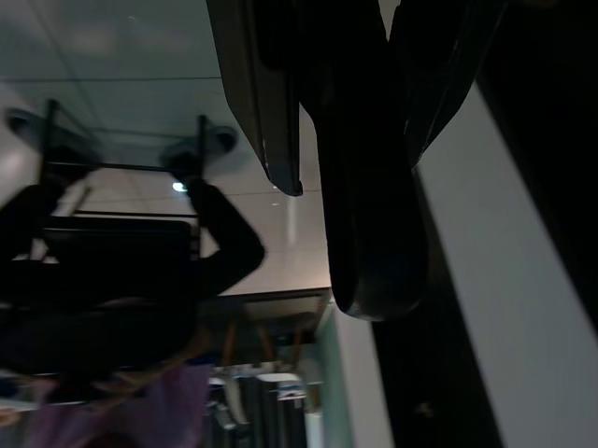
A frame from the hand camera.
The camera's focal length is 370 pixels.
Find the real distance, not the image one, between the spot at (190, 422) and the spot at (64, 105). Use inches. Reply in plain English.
Straight-line distance, the spot at (190, 422) to the spot at (64, 105): 31.5 inches.

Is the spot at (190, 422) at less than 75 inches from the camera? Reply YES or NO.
YES

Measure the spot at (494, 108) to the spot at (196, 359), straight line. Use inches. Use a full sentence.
The estimated distance from the spot at (196, 359) to the spot at (494, 108) is 33.4 inches.

